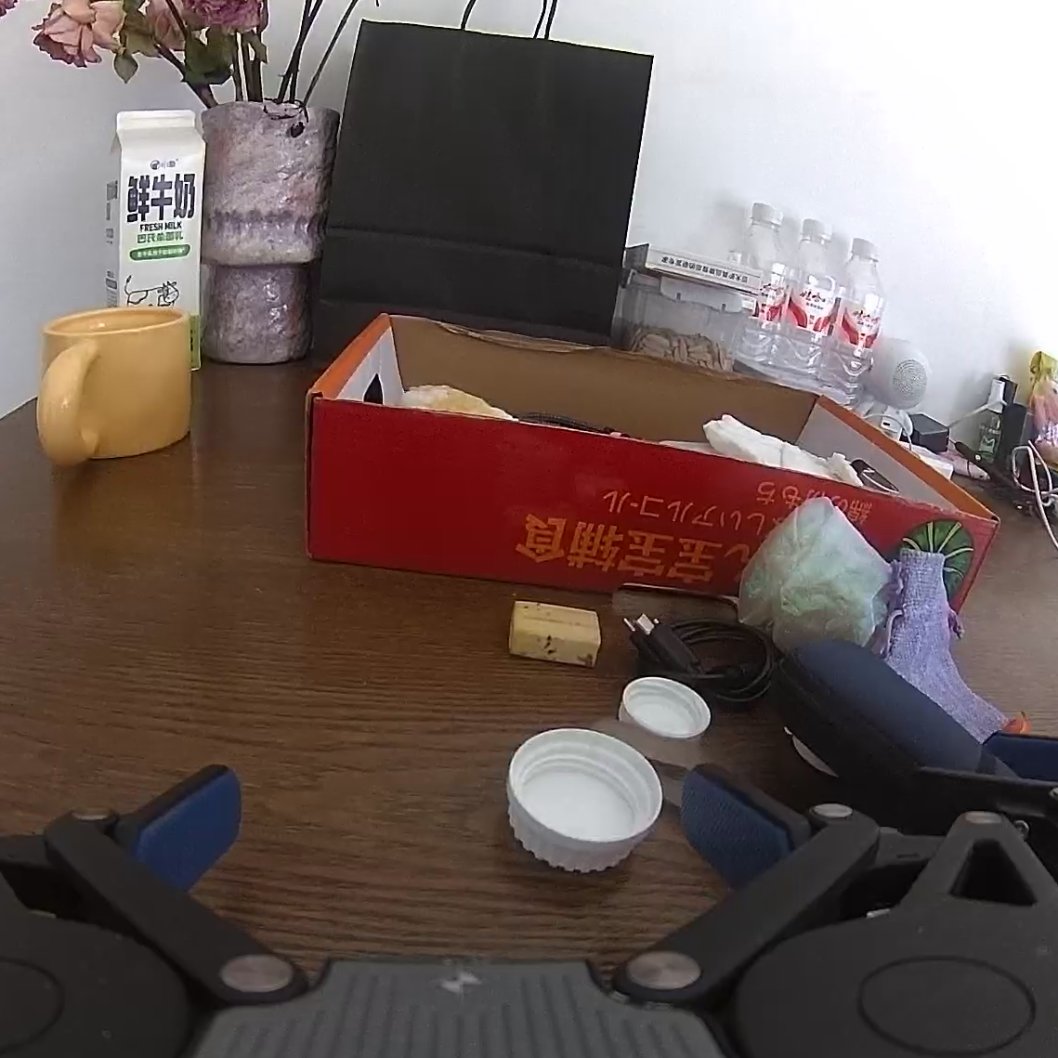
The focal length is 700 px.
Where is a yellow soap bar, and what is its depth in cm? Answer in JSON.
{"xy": [554, 632], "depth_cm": 24.1}
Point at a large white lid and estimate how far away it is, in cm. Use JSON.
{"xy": [581, 811], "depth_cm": 16.9}
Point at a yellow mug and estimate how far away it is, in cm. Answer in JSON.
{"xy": [113, 383], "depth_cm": 33.6}
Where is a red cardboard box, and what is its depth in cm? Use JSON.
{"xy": [559, 509], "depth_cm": 26.7}
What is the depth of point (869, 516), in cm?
26.3
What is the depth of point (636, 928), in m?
0.153
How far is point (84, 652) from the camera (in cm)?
21.5
